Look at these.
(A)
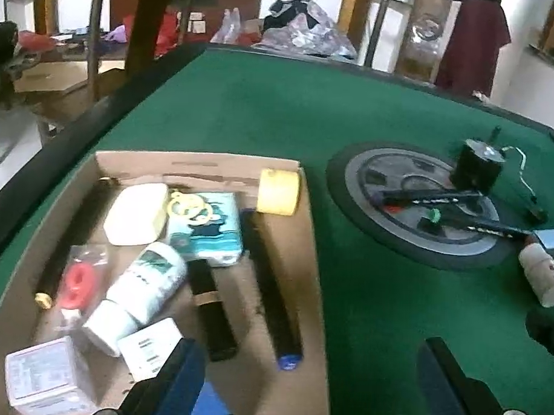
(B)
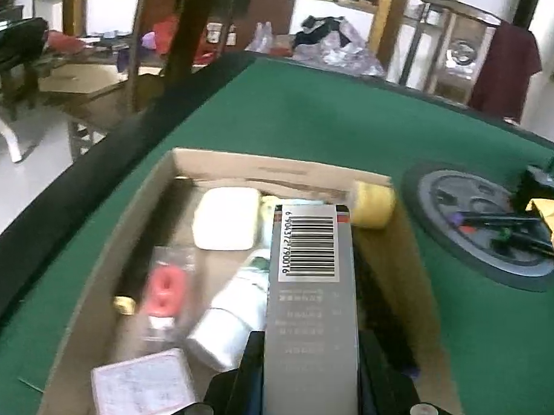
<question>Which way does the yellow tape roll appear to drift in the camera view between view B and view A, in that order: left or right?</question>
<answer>left</answer>
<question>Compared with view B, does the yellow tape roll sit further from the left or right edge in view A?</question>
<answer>right</answer>
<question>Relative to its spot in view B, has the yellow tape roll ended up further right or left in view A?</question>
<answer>left</answer>
